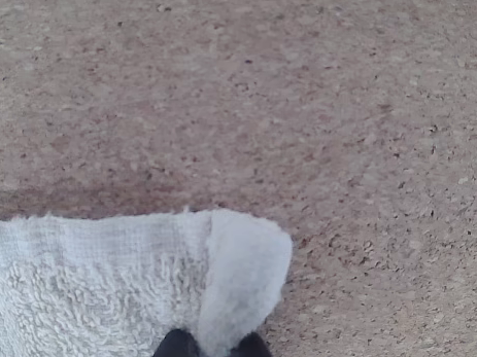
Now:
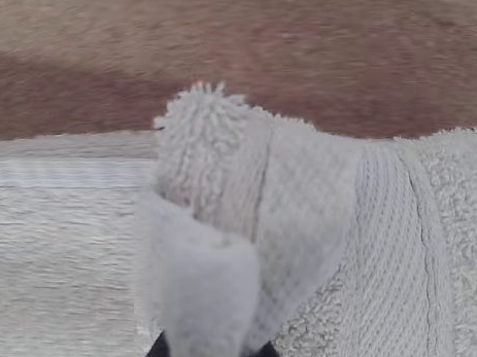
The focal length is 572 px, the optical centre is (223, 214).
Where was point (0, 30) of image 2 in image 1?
out of view
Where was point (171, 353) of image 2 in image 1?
on the gripper
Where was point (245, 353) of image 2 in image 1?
on the gripper
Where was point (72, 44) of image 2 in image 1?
out of view
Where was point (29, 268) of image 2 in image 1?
out of view
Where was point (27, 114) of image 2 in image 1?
out of view
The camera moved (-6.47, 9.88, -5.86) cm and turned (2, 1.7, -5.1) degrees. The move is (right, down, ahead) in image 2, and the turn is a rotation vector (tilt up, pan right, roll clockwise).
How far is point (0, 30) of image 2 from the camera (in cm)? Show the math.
Match in image 1: out of view, so can't triangulate
Estimated depth ≈ 16.0 cm
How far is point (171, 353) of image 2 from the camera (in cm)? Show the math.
Match in image 1: it moves with the camera, so can't triangulate
Estimated depth ≈ 8.1 cm
